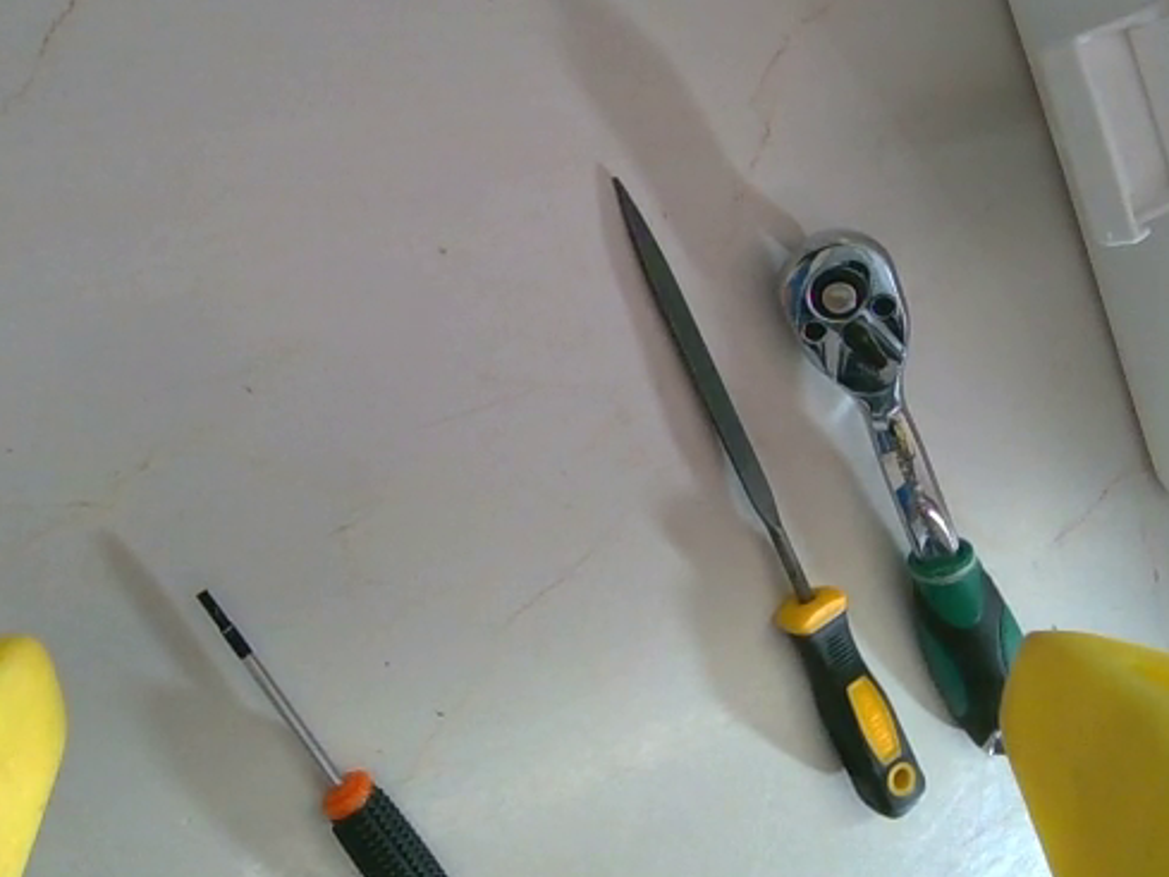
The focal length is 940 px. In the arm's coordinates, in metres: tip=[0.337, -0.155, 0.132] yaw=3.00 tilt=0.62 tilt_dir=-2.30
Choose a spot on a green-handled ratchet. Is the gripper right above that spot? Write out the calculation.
Green-handled ratchet: at (883, 400)
Where the gripper would land: (335, 531)
Gap right in the image ≈ 0.133 m
Gap up in the image ≈ 0.025 m
Image right, in the arm's axes = (cos(yaw), sin(yaw)) = (cos(3.00), sin(3.00)) = (-0.990, 0.141)
Image up, in the arm's axes = (-sin(yaw), cos(yaw)) = (-0.141, -0.990)
Move = gap right × image right + gap up × image up = 0.133 × (-0.990, 0.141) + 0.025 × (-0.141, -0.990) = (-0.135, -0.006) m
Goal = tip + move = (0.337, -0.155) + (-0.135, -0.006) = (0.202, -0.161) m
Length of the move = √((-0.135)² + (-0.006)²) = 0.135 m
Lined up (within 0.02 m)? 0.135 ≥ 0.02, so no
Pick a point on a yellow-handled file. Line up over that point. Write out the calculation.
Yellow-handled file: at (754, 479)
Where the gripper would land: (335, 531)
Gap right in the image ≈ 0.102 m
Gap up in the image ≈ 0.006 m
Image right, in the arm's axes = (cos(yaw), sin(yaw)) = (cos(3.00), sin(3.00)) = (-0.990, 0.141)
Image up, in the arm's axes = (-sin(yaw), cos(yaw)) = (-0.141, -0.990)
Move = gap right × image right + gap up × image up = 0.102 × (-0.990, 0.141) + 0.006 × (-0.141, -0.990) = (-0.102, 0.008) m
Goal = tip + move = (0.337, -0.155) + (-0.102, 0.008) = (0.235, -0.147) m
Length of the move = √((-0.102)² + 0.008²) = 0.102 m
Lined up already (within 0.02 m)? 0.102 ≥ 0.02, so no
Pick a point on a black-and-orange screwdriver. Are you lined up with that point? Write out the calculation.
Black-and-orange screwdriver: at (350, 828)
Where the gripper would land: (335, 531)
Gap right in the image ≈ 0.001 m
Gap up in the image ≈ -0.059 m
Image right, in the arm's axes = (cos(yaw), sin(yaw)) = (cos(3.00), sin(3.00)) = (-0.990, 0.141)
Image up, in the arm's axes = (-sin(yaw), cos(yaw)) = (-0.141, -0.990)
Move = gap right × image right + gap up × image up = 0.001 × (-0.990, 0.141) + (-0.059) × (-0.141, -0.990) = (0.007, 0.059) m
Goal = tip + move = (0.337, -0.155) + (0.007, 0.059) = (0.344, -0.096) m
Length of the move = √(0.007² + 0.059²) = 0.059 m
Lined up (within 0.02 m)? 0.059 ≥ 0.02, so no
